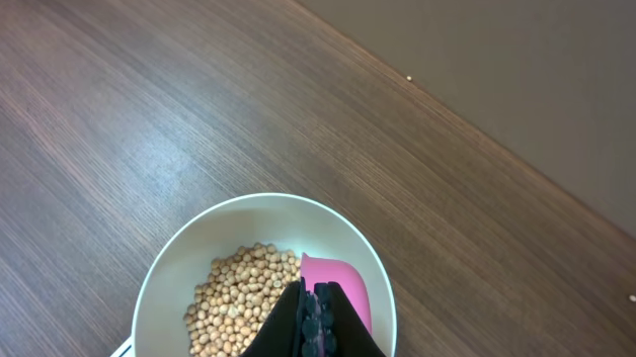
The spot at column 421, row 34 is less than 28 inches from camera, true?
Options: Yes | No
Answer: Yes
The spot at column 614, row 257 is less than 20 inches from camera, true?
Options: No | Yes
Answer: Yes
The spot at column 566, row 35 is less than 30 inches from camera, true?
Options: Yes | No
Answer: Yes
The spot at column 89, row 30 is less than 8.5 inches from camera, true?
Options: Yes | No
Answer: No
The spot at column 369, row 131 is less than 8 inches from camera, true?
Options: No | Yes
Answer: No
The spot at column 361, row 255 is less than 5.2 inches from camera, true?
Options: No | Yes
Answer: No
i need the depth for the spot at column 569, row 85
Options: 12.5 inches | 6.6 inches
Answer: 12.5 inches
